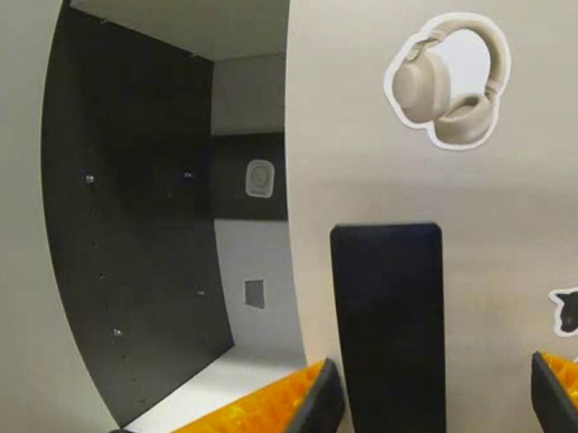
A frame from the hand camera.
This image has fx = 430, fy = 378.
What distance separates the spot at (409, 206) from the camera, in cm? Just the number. 13.5
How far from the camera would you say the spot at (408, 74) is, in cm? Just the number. 12.8
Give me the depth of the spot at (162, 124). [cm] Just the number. 46.2
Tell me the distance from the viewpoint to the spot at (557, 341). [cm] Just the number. 12.5
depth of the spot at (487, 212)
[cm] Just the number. 12.7
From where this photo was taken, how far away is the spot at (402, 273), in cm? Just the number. 13.6
